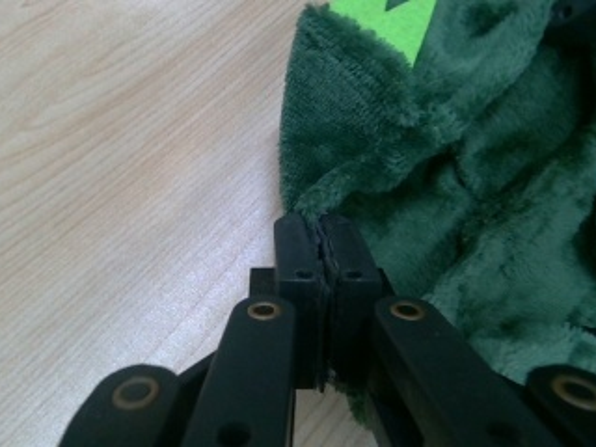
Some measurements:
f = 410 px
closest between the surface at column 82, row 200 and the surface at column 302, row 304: the surface at column 302, row 304
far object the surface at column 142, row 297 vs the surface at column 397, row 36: the surface at column 142, row 297
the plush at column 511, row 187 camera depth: 0.14 m
